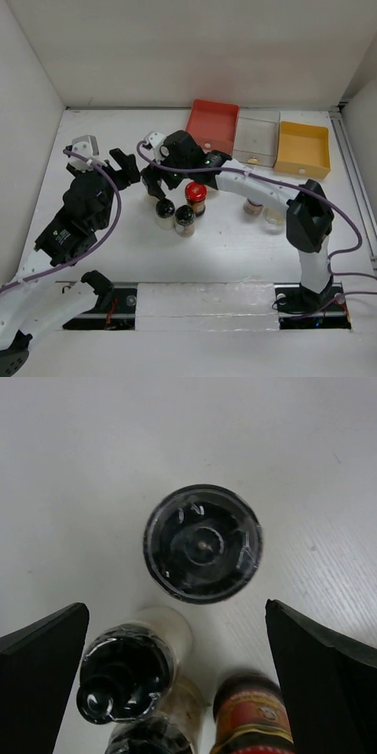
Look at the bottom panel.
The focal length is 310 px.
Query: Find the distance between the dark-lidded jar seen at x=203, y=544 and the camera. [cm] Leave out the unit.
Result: 16.0
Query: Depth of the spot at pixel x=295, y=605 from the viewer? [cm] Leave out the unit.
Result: 27.6
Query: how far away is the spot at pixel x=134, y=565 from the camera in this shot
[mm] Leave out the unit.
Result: 296
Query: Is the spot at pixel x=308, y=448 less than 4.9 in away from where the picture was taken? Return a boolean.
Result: false
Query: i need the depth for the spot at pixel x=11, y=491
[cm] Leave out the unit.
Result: 31.4
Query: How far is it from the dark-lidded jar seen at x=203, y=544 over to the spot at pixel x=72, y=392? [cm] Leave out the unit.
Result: 24.7
